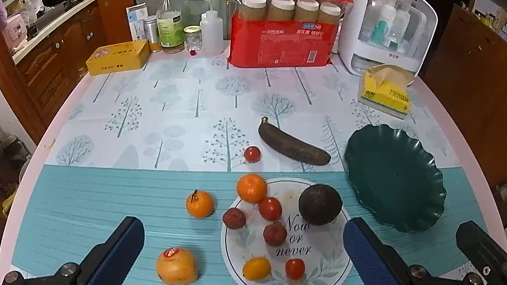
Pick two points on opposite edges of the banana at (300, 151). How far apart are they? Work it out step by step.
Real span ≈ 13.4 cm
Endpoints: (258, 126), (324, 165)
Span in the image = √((324 − 258)² + (165 − 126)²) = 77 px
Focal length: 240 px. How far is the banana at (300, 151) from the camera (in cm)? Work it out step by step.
Depth = focal length × real span ÷ span in the image = 240 × 13.4 ÷ 77 = 41.8 cm
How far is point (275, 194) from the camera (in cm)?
36.2
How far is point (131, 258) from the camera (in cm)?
9.3
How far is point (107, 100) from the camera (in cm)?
49.8
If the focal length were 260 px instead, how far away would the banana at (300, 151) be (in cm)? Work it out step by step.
Depth = focal length × real span ÷ span in the image = 260 × 13.4 ÷ 77 = 45.2 cm
